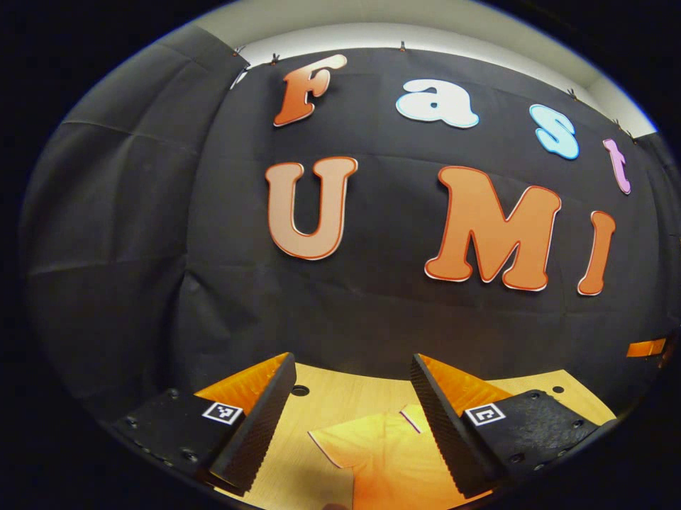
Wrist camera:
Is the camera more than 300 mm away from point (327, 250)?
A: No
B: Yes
B
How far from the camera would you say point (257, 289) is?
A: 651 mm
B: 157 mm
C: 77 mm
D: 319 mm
A
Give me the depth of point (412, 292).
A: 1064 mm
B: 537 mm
B
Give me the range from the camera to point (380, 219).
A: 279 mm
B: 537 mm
B
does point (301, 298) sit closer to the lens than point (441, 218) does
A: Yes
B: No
B
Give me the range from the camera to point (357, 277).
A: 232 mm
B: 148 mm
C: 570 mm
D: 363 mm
C
